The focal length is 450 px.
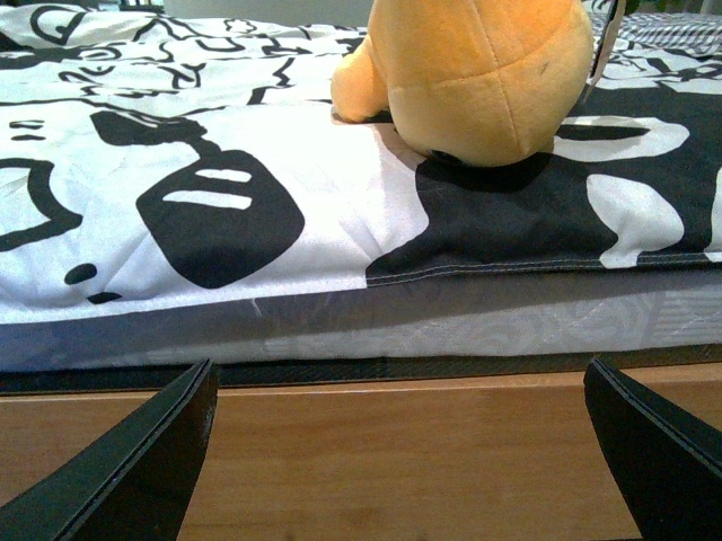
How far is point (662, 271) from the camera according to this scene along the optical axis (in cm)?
23.2

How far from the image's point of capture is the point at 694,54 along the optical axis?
2.246 ft

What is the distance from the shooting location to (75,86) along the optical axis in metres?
0.389

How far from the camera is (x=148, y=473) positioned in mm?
71

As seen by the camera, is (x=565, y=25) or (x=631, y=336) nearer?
(x=565, y=25)

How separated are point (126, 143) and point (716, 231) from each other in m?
0.325

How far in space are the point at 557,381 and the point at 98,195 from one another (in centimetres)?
27.1

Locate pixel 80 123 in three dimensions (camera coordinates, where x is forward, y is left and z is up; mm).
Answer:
(285, 180, 98)

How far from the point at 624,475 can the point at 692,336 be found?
22.8 cm

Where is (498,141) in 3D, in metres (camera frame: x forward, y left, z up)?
(0.202, -0.062, 0.060)

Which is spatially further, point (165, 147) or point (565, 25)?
point (165, 147)

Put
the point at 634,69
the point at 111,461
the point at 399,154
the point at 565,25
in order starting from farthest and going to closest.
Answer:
the point at 634,69 → the point at 399,154 → the point at 565,25 → the point at 111,461

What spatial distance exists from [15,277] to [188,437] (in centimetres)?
17.4

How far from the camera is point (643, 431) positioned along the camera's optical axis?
3.13 inches

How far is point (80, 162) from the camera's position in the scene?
0.794 feet

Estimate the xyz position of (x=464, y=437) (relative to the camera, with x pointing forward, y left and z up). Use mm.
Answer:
(276, -64, -100)

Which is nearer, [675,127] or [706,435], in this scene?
[706,435]

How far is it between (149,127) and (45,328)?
14.8 cm

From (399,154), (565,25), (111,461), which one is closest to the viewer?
(111,461)

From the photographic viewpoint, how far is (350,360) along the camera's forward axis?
0.261 meters

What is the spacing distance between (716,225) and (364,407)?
0.676 feet

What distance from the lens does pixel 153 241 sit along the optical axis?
0.205 m

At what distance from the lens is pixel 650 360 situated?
270 mm
